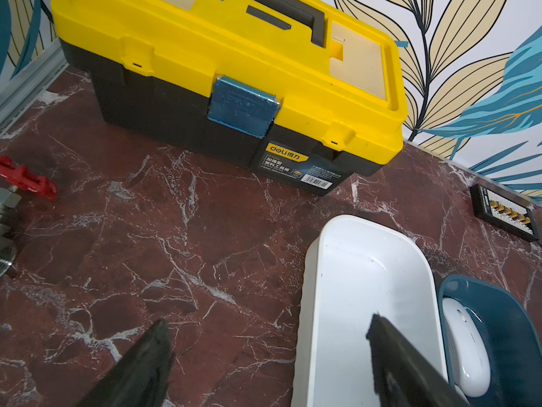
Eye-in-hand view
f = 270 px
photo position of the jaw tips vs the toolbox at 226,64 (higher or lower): Lower.
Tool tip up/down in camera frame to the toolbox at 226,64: Up.
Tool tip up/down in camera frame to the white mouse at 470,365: Down.
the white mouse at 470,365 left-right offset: Right 10.3 inches.
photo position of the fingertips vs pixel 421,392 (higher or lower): Higher.
